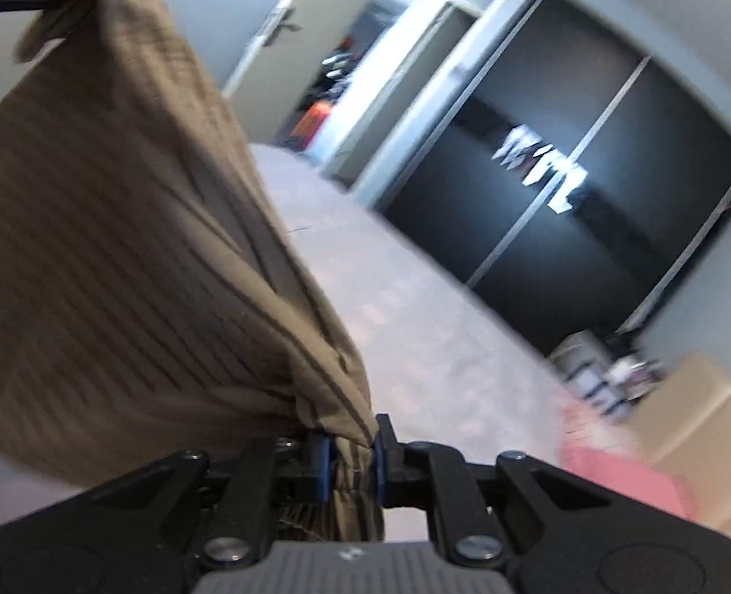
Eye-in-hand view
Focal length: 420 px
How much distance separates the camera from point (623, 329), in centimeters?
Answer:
Around 227.7 centimeters
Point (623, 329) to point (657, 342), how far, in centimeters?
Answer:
Around 28.3 centimeters
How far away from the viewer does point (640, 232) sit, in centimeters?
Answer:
Around 219.4 centimeters
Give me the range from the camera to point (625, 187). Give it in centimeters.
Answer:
Around 218.3 centimeters
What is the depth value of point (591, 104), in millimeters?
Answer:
Around 2161 millimeters
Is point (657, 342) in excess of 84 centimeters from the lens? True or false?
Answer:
True
